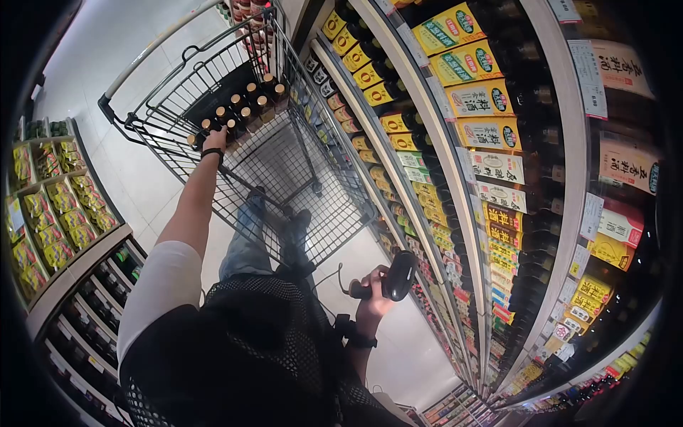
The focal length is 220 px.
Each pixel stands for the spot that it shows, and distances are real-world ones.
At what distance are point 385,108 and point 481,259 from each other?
573 millimetres

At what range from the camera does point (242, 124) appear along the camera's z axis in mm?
651

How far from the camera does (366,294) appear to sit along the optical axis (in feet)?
1.580

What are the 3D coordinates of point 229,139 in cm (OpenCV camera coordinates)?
(-37.7, -24.0, 66.3)

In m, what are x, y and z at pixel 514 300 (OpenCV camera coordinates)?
(0.601, 0.313, 0.522)

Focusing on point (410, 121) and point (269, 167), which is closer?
point (410, 121)

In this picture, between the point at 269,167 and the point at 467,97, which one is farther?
the point at 269,167

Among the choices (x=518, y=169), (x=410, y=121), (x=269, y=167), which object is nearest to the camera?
(x=518, y=169)

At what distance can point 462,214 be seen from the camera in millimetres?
498

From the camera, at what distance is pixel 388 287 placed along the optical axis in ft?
1.288

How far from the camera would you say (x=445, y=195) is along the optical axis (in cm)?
63.2

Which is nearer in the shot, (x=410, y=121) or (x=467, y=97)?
(x=467, y=97)

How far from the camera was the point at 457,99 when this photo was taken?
0.329m

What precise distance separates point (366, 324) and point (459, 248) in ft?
1.695

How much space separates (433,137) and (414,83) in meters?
0.125

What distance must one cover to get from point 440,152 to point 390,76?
0.230 meters

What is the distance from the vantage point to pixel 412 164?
64.3cm

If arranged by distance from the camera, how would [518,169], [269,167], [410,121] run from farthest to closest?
[269,167] > [410,121] > [518,169]

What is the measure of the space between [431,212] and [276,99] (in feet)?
2.212

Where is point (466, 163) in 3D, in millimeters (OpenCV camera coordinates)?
(280, -101, 420)

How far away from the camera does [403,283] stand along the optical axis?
395 millimetres

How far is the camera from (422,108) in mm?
387

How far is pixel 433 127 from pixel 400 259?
28.0 centimetres
